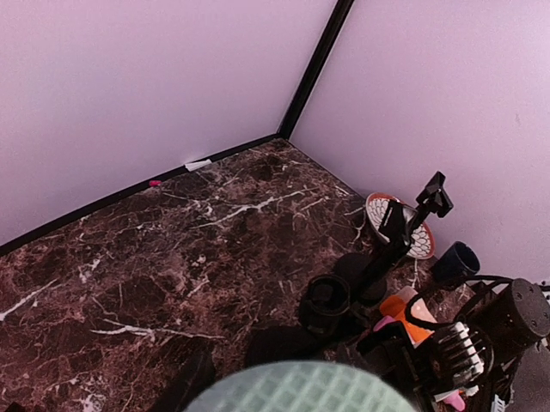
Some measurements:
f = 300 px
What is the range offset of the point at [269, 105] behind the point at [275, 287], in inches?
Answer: 10.8 inches
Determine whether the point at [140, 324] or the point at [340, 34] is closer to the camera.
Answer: the point at [140, 324]
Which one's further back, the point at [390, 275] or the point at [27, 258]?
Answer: the point at [390, 275]
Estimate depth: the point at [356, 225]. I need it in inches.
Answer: 24.9 inches
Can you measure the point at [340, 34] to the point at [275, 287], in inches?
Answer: 25.2 inches
